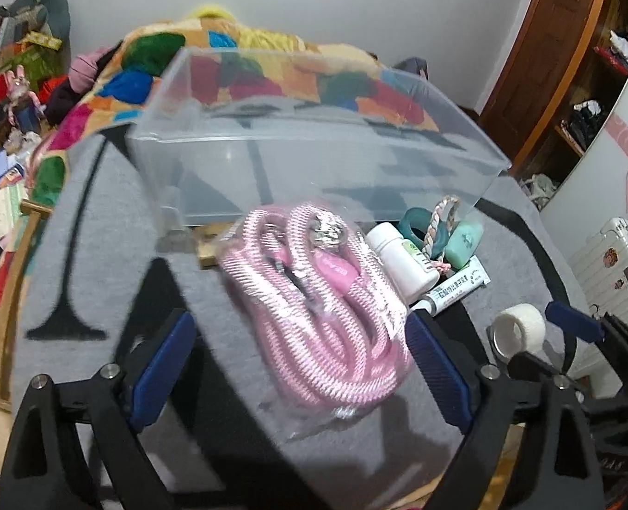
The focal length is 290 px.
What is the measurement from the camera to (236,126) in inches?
9.69

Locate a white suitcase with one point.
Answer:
[614,278]

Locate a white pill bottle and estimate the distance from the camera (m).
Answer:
[403,260], 0.159 m

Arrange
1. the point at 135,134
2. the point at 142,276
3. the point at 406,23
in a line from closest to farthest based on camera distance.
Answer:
the point at 135,134 → the point at 142,276 → the point at 406,23

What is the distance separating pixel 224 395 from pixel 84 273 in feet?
0.373

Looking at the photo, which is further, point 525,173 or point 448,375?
point 525,173

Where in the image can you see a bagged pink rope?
(323, 306)

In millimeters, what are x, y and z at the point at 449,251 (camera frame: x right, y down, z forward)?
(102, -1, 196)

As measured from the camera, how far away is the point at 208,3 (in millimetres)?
986

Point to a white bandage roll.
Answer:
[520, 329]

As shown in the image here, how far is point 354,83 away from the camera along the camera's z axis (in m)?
0.254

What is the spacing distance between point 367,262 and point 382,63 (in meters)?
1.954

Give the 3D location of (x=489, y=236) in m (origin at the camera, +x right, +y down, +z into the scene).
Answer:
(0.167, -0.015, 0.233)

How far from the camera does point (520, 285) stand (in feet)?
0.671

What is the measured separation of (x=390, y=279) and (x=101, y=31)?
6.124 ft

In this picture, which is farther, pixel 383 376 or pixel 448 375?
pixel 383 376

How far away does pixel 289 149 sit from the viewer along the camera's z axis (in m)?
0.136

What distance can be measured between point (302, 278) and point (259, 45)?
2.594 feet

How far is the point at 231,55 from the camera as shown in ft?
0.665

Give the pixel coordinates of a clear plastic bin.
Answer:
(310, 167)

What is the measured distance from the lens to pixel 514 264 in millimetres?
218

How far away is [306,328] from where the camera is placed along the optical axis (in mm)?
129
